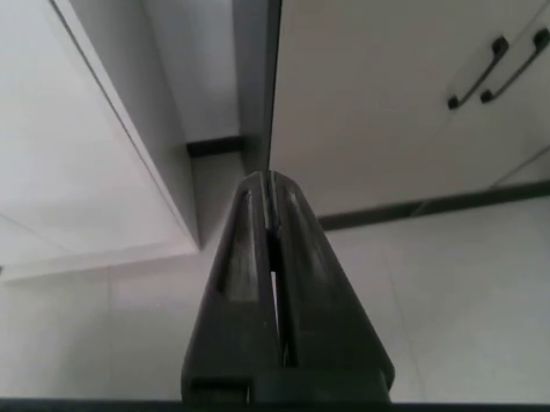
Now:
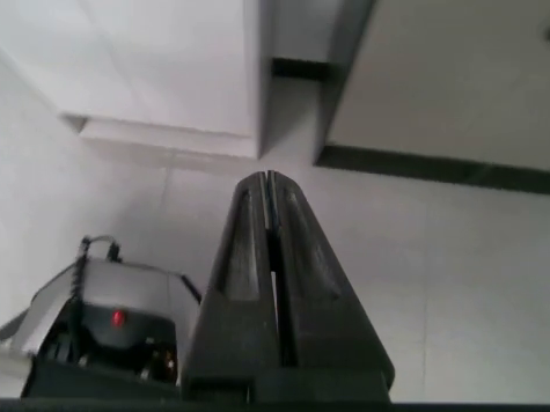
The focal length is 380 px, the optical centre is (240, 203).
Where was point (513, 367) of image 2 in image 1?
out of view
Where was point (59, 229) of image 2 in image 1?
out of view
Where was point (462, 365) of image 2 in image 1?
out of view
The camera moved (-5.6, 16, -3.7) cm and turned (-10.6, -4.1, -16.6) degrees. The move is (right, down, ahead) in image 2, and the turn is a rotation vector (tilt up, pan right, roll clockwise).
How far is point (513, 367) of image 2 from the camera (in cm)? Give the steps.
Match in image 1: out of view, so can't triangulate
Depth by eye ≈ 104.7 cm
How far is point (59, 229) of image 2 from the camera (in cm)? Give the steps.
Match in image 1: out of view, so can't triangulate
Depth by eye ≈ 113.1 cm
